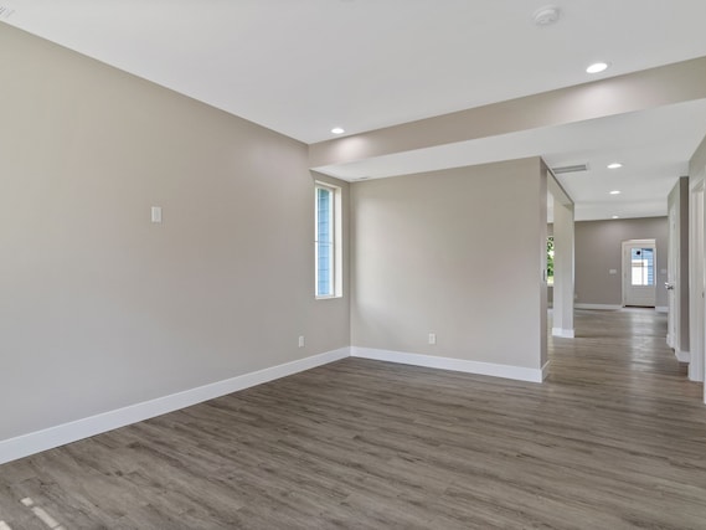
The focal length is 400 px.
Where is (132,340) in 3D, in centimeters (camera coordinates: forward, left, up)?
(320, 179, -61)

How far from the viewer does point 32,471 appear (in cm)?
244

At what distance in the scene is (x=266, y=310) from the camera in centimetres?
445

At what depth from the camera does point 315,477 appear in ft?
7.93

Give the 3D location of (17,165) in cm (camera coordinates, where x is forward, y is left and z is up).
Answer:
(261, 222, 66)

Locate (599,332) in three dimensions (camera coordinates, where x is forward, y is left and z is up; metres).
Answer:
(7.84, -4.81, -1.31)

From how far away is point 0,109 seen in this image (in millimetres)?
2535

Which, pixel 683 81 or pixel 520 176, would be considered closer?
pixel 683 81

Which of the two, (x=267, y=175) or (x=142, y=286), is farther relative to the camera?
(x=267, y=175)

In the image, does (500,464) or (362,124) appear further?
(362,124)

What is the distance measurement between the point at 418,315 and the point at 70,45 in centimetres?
440

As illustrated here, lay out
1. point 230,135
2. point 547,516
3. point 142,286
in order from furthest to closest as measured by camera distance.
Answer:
1. point 230,135
2. point 142,286
3. point 547,516

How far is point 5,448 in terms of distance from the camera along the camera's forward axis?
2533 mm

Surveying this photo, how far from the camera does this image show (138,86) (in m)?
3.26

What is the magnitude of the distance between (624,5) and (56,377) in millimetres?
4360

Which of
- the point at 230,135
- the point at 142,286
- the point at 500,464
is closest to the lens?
the point at 500,464

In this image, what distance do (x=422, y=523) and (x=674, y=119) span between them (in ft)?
11.8

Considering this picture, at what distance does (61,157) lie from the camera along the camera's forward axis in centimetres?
281

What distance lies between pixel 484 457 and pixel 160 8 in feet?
11.5

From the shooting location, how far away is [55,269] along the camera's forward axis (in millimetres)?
2770

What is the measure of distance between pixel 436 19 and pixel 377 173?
273 cm

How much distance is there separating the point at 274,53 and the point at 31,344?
2628mm

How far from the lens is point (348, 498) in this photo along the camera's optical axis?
2.19 metres
